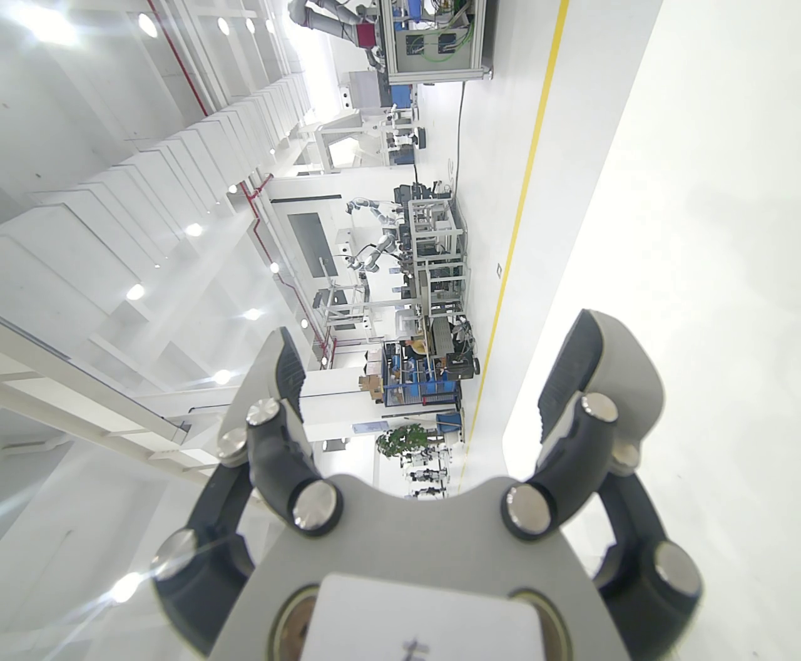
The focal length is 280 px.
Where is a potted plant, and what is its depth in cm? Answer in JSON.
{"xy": [400, 437], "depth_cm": 596.5}
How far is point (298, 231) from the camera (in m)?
7.159
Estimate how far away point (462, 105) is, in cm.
360.3
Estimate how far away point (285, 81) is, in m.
5.754
